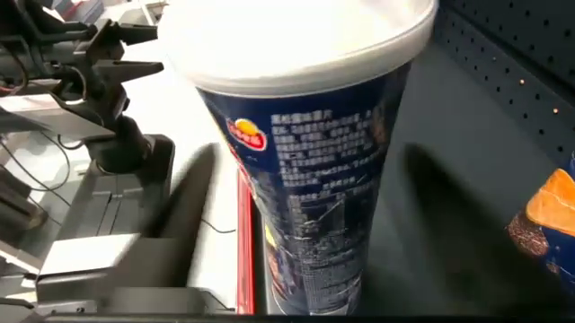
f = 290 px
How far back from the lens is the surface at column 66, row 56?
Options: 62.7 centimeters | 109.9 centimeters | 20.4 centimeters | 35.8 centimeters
35.8 centimeters
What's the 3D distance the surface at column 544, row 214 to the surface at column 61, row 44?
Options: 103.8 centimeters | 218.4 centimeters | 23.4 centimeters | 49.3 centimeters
49.3 centimeters
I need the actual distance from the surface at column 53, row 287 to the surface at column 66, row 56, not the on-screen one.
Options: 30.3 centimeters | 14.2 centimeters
30.3 centimeters
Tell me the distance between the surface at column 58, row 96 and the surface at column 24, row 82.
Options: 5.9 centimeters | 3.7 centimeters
3.7 centimeters
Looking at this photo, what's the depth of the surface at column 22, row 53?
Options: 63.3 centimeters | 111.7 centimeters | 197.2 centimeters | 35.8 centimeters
35.8 centimeters
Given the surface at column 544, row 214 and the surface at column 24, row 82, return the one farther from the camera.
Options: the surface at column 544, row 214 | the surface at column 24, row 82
the surface at column 24, row 82
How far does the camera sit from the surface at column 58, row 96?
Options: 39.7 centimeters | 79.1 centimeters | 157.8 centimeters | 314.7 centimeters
39.7 centimeters
